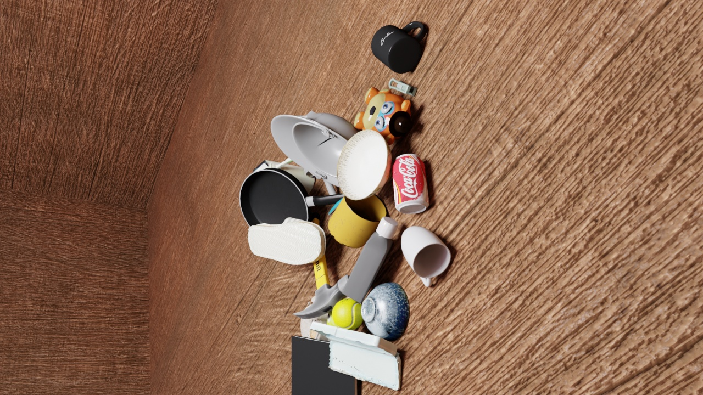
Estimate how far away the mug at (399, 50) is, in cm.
107.0
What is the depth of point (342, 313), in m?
1.097
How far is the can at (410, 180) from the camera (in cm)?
97.0
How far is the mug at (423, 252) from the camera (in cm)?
91.6
